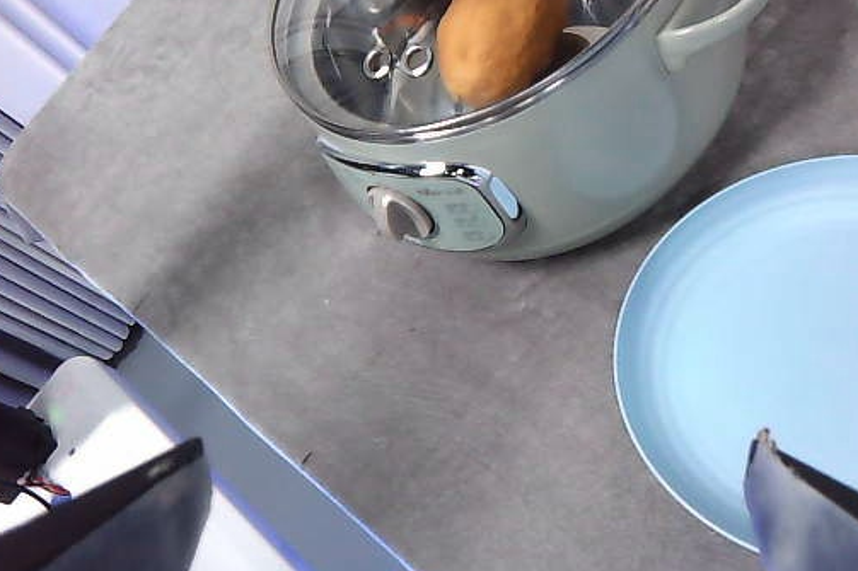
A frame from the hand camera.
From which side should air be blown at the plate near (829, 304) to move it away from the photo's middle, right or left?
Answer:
left
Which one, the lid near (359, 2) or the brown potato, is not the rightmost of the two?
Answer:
the lid
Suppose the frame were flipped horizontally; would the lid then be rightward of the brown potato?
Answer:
yes
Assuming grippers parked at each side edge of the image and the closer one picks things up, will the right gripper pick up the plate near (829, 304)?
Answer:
yes
